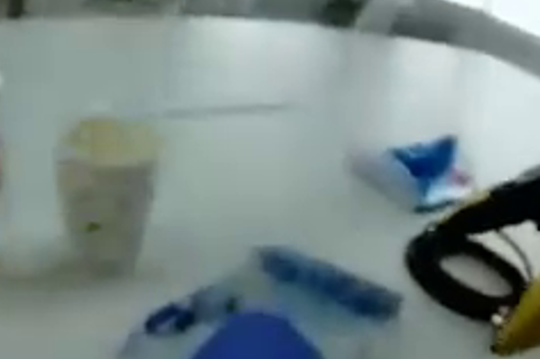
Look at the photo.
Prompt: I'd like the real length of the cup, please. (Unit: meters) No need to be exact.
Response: 0.09 meters

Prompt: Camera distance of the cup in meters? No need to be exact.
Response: 0.26 meters

